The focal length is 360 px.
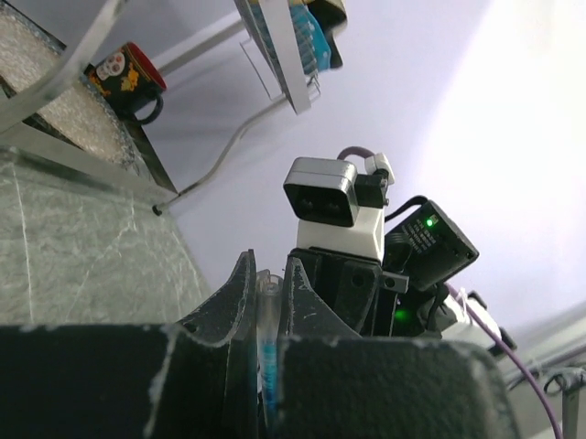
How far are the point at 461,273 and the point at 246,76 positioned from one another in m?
0.66

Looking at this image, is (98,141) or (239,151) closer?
(98,141)

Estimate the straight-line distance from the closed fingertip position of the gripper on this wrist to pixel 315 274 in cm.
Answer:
7.3

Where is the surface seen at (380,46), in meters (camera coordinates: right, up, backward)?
(0.198, 0.394, -0.796)

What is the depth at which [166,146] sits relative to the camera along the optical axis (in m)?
0.84

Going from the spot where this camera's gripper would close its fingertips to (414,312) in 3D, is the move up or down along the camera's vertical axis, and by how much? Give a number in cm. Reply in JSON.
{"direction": "down", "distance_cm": 6.4}

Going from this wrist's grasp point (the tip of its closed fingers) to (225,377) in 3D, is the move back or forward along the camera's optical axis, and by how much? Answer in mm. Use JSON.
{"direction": "back", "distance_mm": 99}

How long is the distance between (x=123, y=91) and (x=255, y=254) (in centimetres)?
42.3

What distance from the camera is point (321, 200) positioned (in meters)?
0.22

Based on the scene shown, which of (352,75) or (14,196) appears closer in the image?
(14,196)

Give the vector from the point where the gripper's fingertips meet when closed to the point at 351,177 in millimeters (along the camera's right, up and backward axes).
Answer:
(40, 43, -58)

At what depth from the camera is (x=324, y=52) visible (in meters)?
0.55

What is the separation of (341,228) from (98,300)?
1.162 ft

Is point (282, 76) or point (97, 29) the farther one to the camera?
point (282, 76)

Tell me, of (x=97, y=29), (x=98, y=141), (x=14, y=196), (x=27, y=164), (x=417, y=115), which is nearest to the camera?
(x=97, y=29)

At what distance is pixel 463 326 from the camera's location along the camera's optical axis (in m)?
0.39

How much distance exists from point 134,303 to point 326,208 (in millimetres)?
392

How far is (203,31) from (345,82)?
0.34 m

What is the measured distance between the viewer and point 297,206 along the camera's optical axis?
231 mm

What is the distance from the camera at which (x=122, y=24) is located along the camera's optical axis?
0.69m

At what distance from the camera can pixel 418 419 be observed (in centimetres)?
2.9

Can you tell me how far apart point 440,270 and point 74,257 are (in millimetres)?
415

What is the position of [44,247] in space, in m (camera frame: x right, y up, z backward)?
(-0.279, -0.029, -0.399)

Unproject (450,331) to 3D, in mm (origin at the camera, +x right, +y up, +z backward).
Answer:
(161, -112, -362)

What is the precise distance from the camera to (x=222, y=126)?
0.83 metres

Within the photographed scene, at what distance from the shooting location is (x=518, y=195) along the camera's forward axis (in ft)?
2.59

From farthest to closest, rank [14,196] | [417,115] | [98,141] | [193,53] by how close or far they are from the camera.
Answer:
[417,115]
[193,53]
[98,141]
[14,196]
